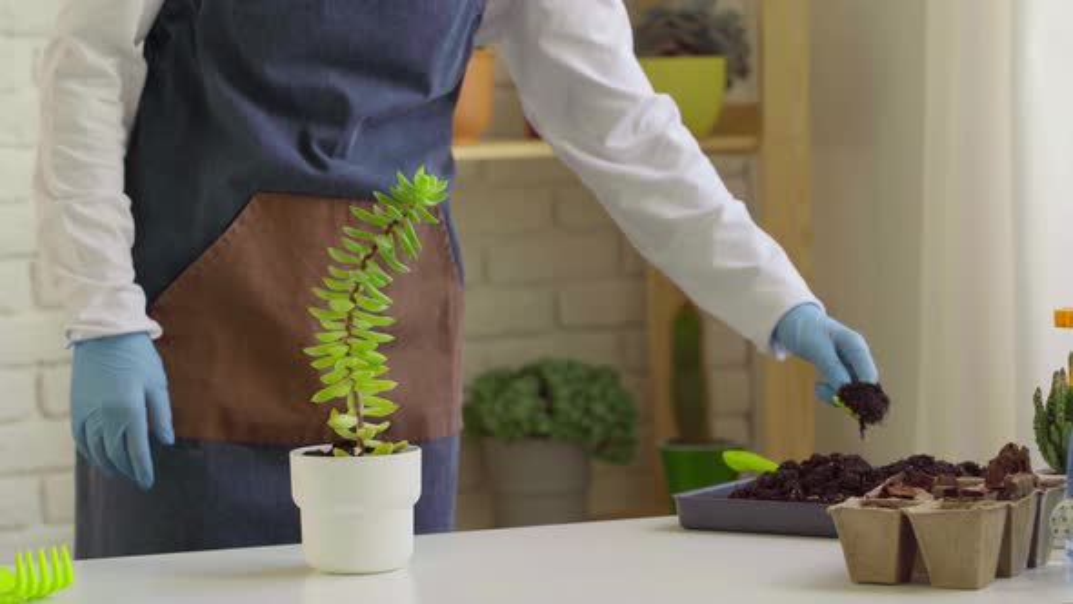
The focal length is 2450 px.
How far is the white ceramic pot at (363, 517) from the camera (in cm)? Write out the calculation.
Endpoints: (290, 491), (421, 491)
Real size ≈ 10.8 cm
Apparent size = 421 − 290 = 131 px
Depth = focal length × real size ÷ apparent size = 2450 × 10.8 ÷ 131 = 202.0 cm
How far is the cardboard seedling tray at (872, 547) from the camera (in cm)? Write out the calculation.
Endpoints: (838, 541), (916, 541)
Real size ≈ 6.2 cm
Apparent size = 916 − 838 = 78 px
Depth = focal length × real size ÷ apparent size = 2450 × 6.2 ÷ 78 = 194.7 cm
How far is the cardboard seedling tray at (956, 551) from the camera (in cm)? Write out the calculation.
Endpoints: (905, 513), (1007, 513)
Real size ≈ 8.1 cm
Apparent size = 1007 − 905 = 102 px
Depth = focal length × real size ÷ apparent size = 2450 × 8.1 ÷ 102 = 194.6 cm
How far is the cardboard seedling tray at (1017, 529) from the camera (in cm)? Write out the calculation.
Endpoints: (1024, 496), (1012, 576)
Real size ≈ 6.5 cm
Apparent size = √((1024 − 1012)² + (576 − 496)²) = 81 px
Depth = focal length × real size ÷ apparent size = 2450 × 6.5 ÷ 81 = 196.6 cm
